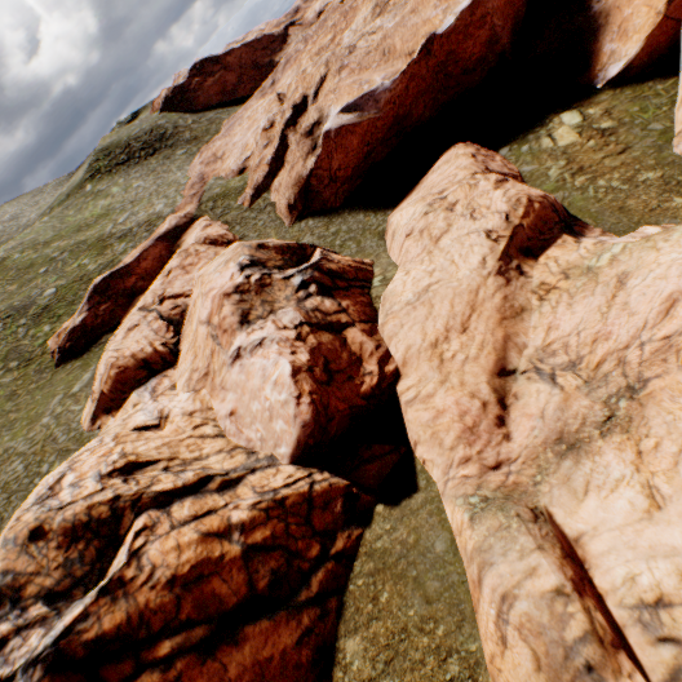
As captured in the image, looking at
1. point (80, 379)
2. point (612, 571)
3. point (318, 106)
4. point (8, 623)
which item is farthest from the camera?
point (318, 106)

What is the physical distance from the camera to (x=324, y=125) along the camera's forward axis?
31.9 metres

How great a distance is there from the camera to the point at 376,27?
41.0 metres

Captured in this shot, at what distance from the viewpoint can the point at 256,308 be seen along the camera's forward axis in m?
22.1

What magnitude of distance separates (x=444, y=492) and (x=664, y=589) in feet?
23.5

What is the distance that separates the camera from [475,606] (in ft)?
44.0

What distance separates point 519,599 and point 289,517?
845 centimetres

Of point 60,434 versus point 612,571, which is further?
point 60,434

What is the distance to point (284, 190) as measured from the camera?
118 ft

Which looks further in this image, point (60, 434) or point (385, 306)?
point (60, 434)

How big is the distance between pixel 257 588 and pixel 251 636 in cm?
133

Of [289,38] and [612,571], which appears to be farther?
[289,38]

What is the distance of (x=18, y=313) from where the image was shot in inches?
1640

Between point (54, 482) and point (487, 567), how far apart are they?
16.8 meters

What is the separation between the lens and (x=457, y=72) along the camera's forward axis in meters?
34.9

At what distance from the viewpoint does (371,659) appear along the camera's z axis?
13906 millimetres

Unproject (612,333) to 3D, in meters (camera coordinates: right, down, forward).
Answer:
(9.99, -0.27, 14.48)

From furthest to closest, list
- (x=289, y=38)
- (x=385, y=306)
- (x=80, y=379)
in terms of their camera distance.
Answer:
(x=289, y=38) → (x=80, y=379) → (x=385, y=306)

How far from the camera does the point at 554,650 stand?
1068 cm

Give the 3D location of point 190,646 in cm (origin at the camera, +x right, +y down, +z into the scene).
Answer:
(-461, 946, 1337)

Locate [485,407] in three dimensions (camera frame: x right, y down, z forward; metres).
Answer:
(6.07, 2.77, 16.98)

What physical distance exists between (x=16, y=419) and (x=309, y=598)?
90.6 ft

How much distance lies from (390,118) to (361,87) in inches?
135
